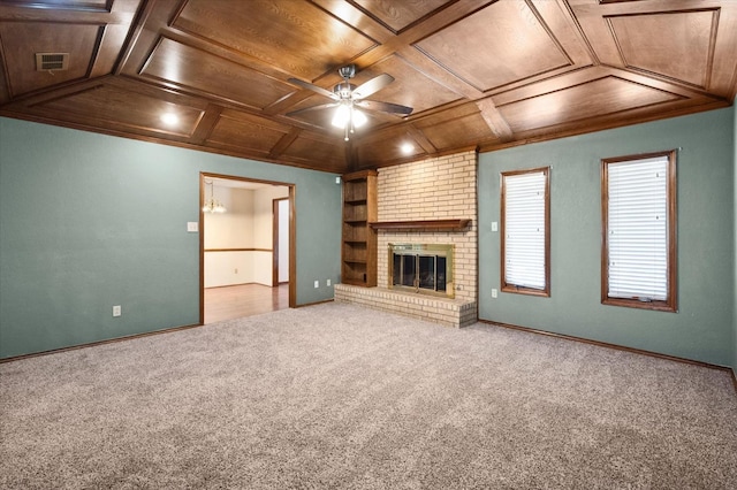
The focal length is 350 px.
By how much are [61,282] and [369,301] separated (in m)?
3.81

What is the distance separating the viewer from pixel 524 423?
7.33ft

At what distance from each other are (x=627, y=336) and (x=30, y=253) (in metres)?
6.15

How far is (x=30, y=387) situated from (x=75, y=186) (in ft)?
6.69

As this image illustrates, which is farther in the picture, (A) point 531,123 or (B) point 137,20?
(A) point 531,123

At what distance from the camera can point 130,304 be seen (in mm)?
4117

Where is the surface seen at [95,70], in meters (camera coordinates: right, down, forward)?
(-2.37, -1.51, 3.04)

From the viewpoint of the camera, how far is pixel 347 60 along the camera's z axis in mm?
3012

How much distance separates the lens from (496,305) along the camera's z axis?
4.69 metres

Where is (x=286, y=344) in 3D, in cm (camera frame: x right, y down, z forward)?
(-91, 110, 388)

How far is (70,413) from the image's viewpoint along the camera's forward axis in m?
2.35

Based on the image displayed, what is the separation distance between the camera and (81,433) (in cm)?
212

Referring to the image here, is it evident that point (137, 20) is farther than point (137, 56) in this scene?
No

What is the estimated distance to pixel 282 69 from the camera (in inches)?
124

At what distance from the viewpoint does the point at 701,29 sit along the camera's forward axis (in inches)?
88.3

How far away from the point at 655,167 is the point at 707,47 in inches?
53.6

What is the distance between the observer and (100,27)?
2398 millimetres

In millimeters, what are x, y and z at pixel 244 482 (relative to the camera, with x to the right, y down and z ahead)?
(-598, 1148, 1691)

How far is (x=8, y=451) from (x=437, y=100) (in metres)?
4.34

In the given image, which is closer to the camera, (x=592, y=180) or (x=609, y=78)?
(x=609, y=78)

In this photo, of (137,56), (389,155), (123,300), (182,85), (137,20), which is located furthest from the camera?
(389,155)

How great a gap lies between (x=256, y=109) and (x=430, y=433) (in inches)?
148

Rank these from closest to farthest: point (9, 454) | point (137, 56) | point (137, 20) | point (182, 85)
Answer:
point (9, 454)
point (137, 20)
point (137, 56)
point (182, 85)
